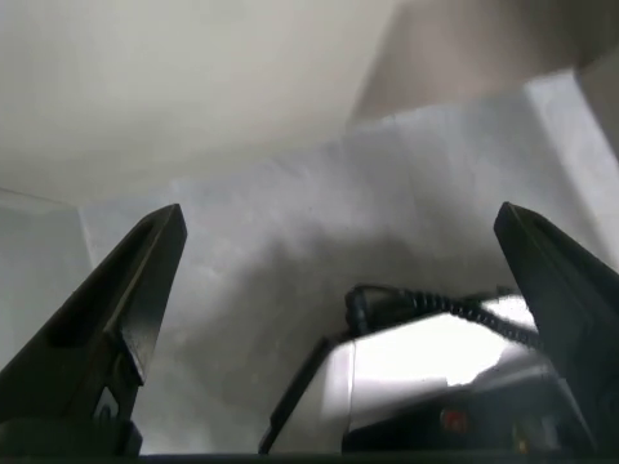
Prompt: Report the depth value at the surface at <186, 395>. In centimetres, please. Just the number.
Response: 66.8

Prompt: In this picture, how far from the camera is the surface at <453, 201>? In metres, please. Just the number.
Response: 0.721

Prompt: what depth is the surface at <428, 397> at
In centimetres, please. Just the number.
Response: 46.7

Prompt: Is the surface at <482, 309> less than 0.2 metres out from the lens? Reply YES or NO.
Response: NO.

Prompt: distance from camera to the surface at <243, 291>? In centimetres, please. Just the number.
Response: 67.1

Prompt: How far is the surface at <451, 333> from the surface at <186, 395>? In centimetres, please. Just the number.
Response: 44.0

